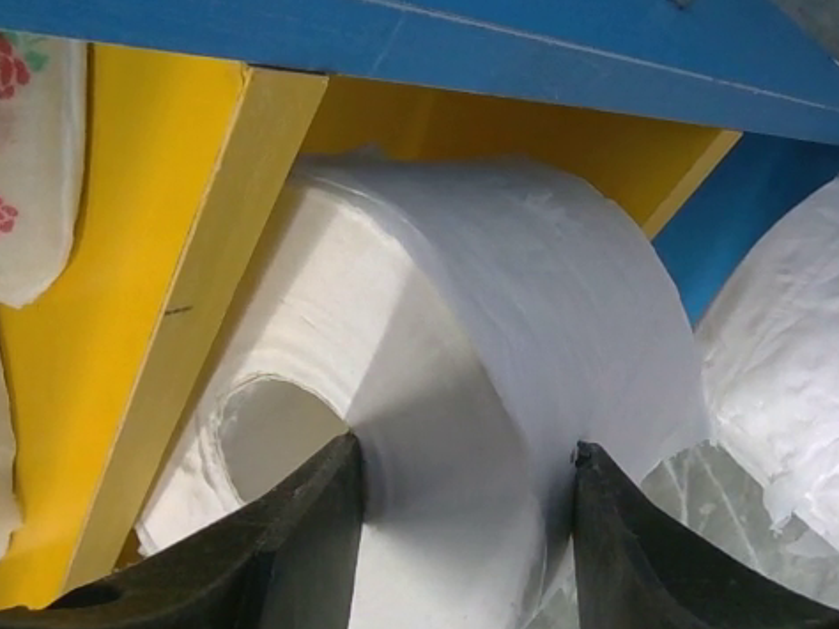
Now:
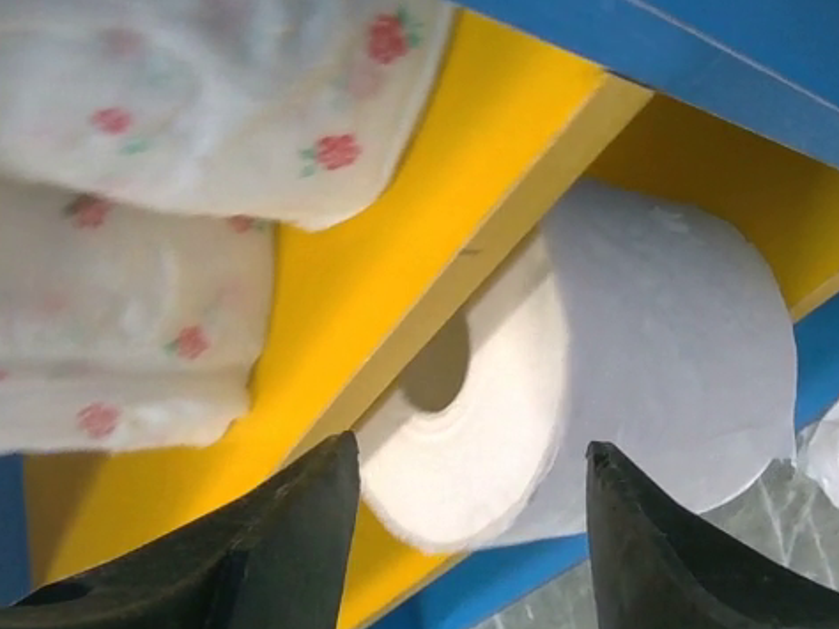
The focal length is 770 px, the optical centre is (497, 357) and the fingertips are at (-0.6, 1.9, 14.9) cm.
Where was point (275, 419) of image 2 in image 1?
[52, 523]
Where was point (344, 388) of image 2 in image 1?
[101, 484]
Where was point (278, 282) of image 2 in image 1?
[9, 369]
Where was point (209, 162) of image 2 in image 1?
out of view
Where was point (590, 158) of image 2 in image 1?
[281, 173]
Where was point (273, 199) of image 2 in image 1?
out of view
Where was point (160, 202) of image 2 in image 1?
out of view
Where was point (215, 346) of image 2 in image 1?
out of view
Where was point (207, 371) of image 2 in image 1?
out of view
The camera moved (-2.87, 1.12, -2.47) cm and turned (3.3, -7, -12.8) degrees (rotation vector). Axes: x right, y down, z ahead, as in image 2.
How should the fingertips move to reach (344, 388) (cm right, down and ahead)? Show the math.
Same point in image 1: (101, 484)
Lens distortion: small
With the camera's turn undone = (101, 484) rotated by (-3.3, 7, 12.8) degrees = (189, 445)
Disparity in x = 189 - 344 = -155 px
Pixels from centre = 189 - 497 = -308 px
Depth = (focal length × move right - pixels from centre × move ahead) / disparity = (770 × (-2.87) - (-308) × (-2.47)) / (-155) = (-2209.9 - 760.76) / (-155) = -2970.66 / (-155) = 19.2 cm
Right of the camera = (x - centre x) × depth / focal length = (344 - 497) × 19.2 / 770 = -3.8 cm
Down from the camera = (y - centre y) × depth / focal length = (388 - 357) × 19.2 / 770 = 0.8 cm
From the fingertips = (right, down, depth) - fingertips = (-3.8, 0.8, 19.2) - (-0.6, 1.9, 14.9) = (-3.2, -1.1, 4.3) cm
Is that point where the fingertips would close? no
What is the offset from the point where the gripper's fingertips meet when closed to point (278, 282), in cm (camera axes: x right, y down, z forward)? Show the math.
Same point in image 1: (9, 369)
Lens distortion: small
With the camera's turn undone = (9, 369) rotated by (-3.3, 7, 12.8) degrees = (136, 320)
Disparity in x = 136 - 278 = -142 px
Pixels from centre = 136 - 497 = -361 px
Depth = (focal length × move right - pixels from centre × move ahead) / disparity = (770 × (-2.87) - (-361) × (-2.47)) / (-142) = (-2209.9 - 891.67) / (-142) = -3101.57 / (-142) = 21.8 cm
Right of the camera = (x - centre x) × depth / focal length = (278 - 497) × 21.8 / 770 = -6.2 cm
Down from the camera = (y - centre y) × depth / focal length = (282 - 357) × 21.8 / 770 = -2.1 cm
From the fingertips = (right, down, depth) - fingertips = (-6.2, -2.1, 21.8) - (-0.6, 1.9, 14.9) = (-5.6, -4.0, 6.9) cm
Is that point where the fingertips would close? no
